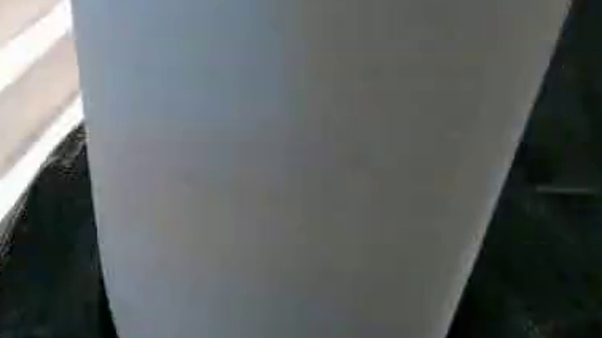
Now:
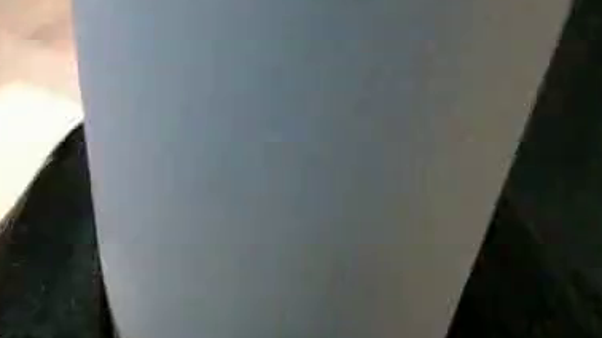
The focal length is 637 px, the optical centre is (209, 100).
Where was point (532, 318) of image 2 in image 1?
on the gripper
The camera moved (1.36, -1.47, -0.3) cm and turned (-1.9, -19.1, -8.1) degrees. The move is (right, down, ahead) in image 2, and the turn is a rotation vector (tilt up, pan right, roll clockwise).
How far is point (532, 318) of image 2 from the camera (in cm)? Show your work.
Match in image 1: it moves with the camera, so can't triangulate
Depth ≈ 6.4 cm
